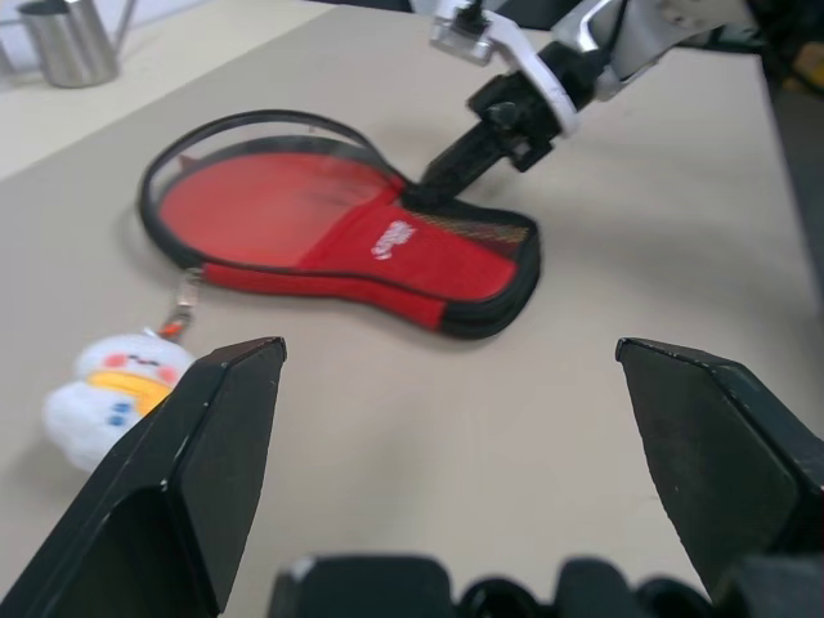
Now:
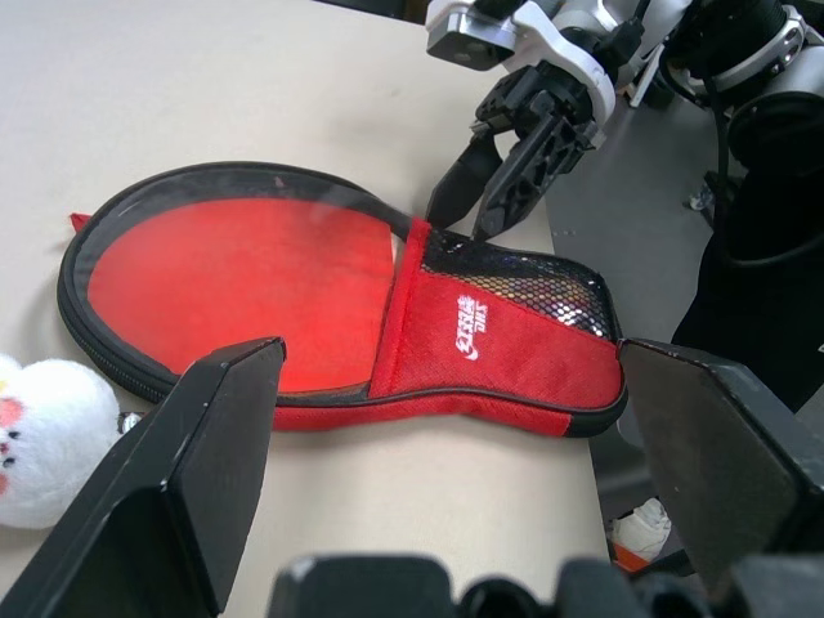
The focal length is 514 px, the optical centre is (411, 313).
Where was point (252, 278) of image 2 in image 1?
[257, 196]
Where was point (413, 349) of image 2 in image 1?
[341, 248]
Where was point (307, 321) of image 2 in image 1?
[278, 224]
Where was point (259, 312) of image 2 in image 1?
[249, 215]
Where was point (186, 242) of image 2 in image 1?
[226, 172]
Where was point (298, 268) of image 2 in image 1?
[292, 193]
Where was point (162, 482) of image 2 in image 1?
on the gripper
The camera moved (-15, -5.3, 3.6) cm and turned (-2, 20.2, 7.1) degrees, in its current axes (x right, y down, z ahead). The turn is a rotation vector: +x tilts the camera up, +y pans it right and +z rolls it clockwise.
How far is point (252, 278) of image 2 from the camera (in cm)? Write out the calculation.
Match in image 1: (257, 196)
Lens distortion: small
With the camera's turn undone = (257, 196) rotated by (2, -20.2, -7.1) degrees = (4, 188)
Parallax in x = 4 - 252 = -248 px
Pixels from centre = 4 - 411 = -407 px
Depth = (focal length * move right - pixels from centre * move ahead) / parallax = (514 * (-15) - (-407) * 3.6) / (-248) = (-7710 - (-1465.2)) / (-248) = -6244.8 / (-248) = 25.2 cm
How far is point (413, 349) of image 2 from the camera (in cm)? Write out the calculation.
Match in image 1: (341, 248)
Lens distortion: small
With the camera's turn undone = (341, 248) rotated by (2, -20.2, -7.1) degrees = (127, 243)
Parallax in x = 127 - 413 = -286 px
Pixels from centre = 127 - 411 = -284 px
Depth = (focal length * move right - pixels from centre * move ahead) / parallax = (514 * (-15) - (-284) * 3.6) / (-286) = (-7710 - (-1022.4)) / (-286) = -6687.6 / (-286) = 23.4 cm
